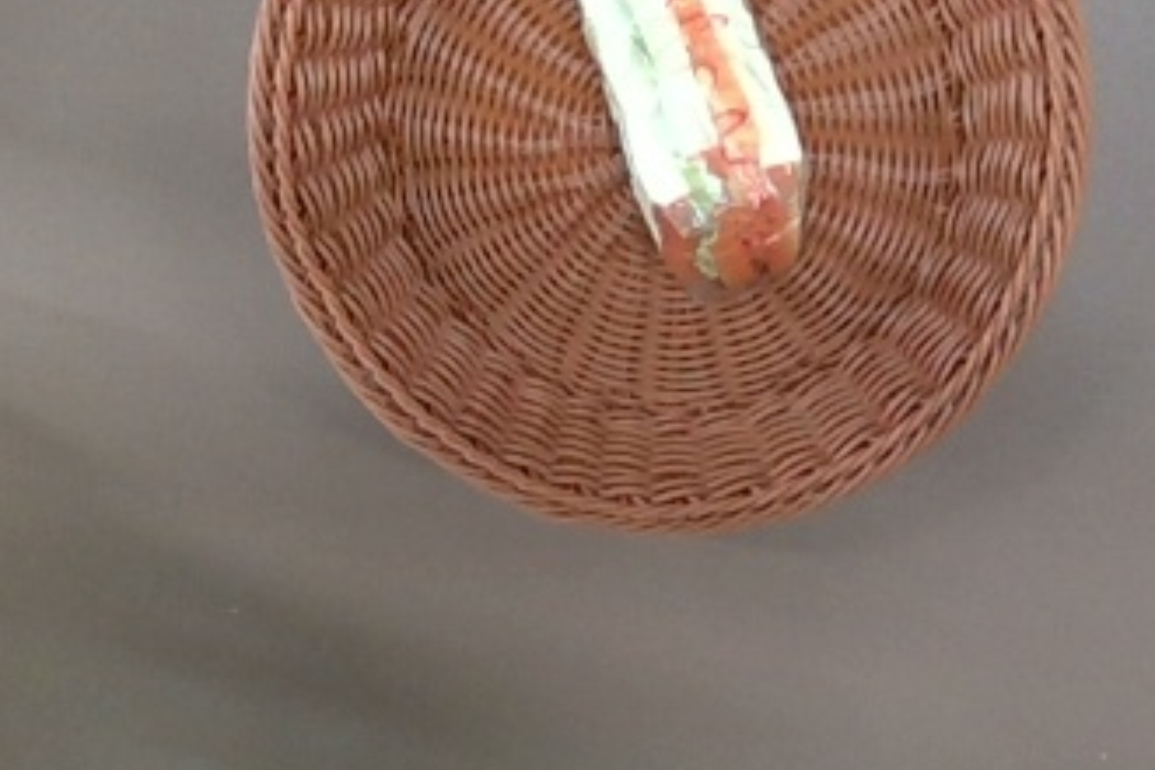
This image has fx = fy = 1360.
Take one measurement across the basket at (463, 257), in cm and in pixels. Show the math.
Real span: about 28.9 cm
Opposite edges: (253, 108), (1086, 108)
Apparent span = 1086 - 253 = 833 px
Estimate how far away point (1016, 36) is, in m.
0.47
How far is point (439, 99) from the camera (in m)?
0.51
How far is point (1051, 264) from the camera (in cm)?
48.1
